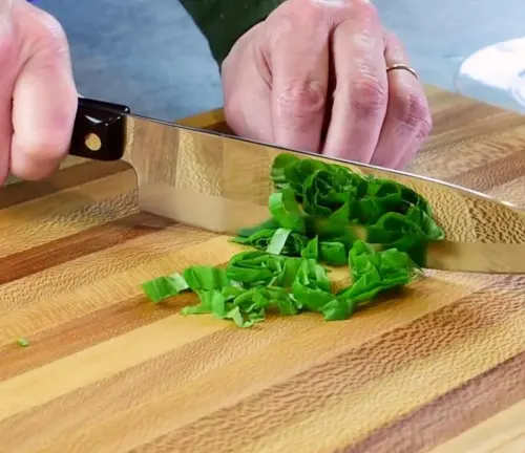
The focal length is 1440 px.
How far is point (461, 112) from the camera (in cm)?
69.7
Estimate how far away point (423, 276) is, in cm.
54.8
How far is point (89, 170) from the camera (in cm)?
63.3
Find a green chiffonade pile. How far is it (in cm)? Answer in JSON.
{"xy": [314, 247], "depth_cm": 55.6}
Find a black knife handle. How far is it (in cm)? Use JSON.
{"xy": [99, 130], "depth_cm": 57.7}
